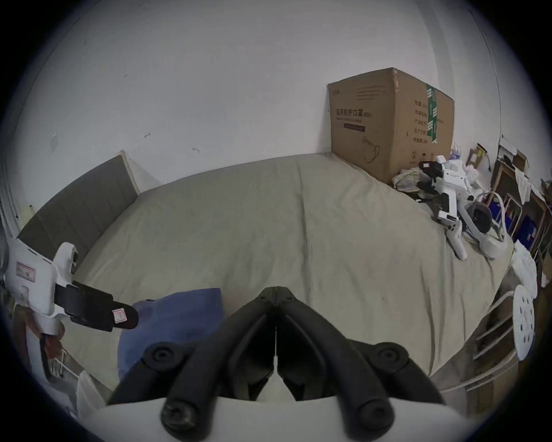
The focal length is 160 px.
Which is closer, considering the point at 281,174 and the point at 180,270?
the point at 180,270

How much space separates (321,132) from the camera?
3.225 feet

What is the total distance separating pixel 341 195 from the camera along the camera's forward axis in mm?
524

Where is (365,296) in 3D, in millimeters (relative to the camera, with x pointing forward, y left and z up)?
(240, -159, -132)

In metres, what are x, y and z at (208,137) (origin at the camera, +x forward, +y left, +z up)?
(0.899, 0.431, 0.534)

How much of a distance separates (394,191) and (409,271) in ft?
1.273

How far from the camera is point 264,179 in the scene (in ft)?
2.347

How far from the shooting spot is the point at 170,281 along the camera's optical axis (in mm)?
307

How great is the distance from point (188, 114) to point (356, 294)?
118.2 centimetres

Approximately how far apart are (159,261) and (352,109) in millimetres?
1047

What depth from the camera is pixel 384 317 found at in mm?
200

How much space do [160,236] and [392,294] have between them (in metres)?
0.645

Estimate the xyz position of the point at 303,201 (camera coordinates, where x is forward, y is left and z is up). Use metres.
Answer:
(0.515, -0.087, 0.062)

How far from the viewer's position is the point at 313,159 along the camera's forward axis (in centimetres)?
91.4

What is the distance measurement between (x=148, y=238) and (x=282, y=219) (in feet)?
1.533

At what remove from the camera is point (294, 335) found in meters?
0.068

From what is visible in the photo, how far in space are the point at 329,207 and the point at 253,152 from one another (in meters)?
0.740

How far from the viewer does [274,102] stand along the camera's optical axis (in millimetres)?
836

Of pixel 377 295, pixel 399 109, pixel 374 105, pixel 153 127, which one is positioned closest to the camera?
pixel 377 295

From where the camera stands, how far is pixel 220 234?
1.399ft

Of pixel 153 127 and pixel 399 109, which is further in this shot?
pixel 153 127

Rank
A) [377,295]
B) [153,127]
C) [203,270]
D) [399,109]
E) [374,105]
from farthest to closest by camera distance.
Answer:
1. [153,127]
2. [374,105]
3. [399,109]
4. [203,270]
5. [377,295]

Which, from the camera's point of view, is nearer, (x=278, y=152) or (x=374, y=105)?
(x=374, y=105)
